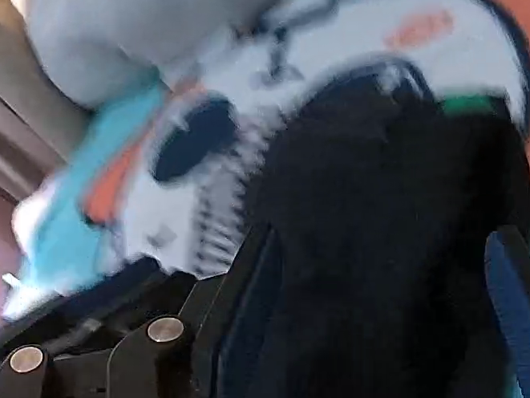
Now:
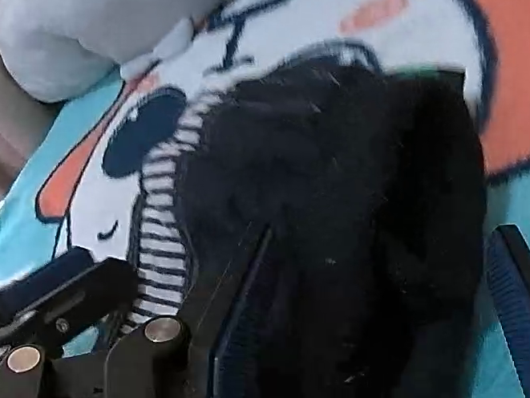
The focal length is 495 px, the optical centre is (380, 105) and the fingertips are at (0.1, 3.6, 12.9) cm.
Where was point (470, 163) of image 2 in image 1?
[520, 189]
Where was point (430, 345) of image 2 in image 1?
[482, 347]
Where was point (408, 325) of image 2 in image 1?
[463, 329]
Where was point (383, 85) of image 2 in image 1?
[429, 104]
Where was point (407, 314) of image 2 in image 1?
[460, 319]
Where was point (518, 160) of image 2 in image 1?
out of view
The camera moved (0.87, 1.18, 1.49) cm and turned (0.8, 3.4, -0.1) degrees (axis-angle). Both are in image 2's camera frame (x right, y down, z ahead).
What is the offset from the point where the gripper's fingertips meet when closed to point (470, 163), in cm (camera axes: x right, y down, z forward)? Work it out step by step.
Same point in image 1: (520, 189)
Lens distortion: too large to triangulate
Depth by eye ≈ 13.8 cm
Right of the camera = (x - centre x) * depth / focal length = (470 - 380) * 13.8 / 495 = 2.5 cm
Down from the camera = (y - centre y) * depth / focal length = (163 - 105) * 13.8 / 495 = 1.6 cm
Offset = (right, down, depth) - fingertips = (2.5, 1.6, 13.8) - (0.1, 3.6, 12.9) = (2.4, -2.0, 0.9) cm
Would closing now pinch that exact spot? maybe
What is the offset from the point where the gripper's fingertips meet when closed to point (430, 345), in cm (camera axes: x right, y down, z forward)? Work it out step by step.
Same point in image 1: (482, 347)
Lens distortion: too large to triangulate
Depth by eye ≈ 12.0 cm
Right of the camera ≈ 1.3 cm
Down from the camera ≈ 6.4 cm
Offset = (right, down, depth) - fingertips = (1.3, 6.4, 12.0) - (0.1, 3.6, 12.9) = (1.2, 2.8, -0.9) cm
Would closing now pinch that exact spot? no
